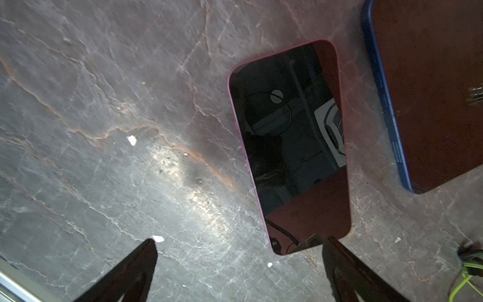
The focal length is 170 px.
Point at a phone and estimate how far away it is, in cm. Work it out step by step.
Position in the image: (284, 87)
Opposite edges: (247, 160), (344, 136)
Size in pixels = √((344 − 247)² + (160 − 136)²) = 100 px
True size ≈ 7.0 cm
Depth = focal length × true size / size in pixels = 170 × 7.0 / 100 = 11.9 cm
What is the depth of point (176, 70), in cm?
11.1
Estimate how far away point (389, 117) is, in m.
0.122
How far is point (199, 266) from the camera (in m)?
0.153
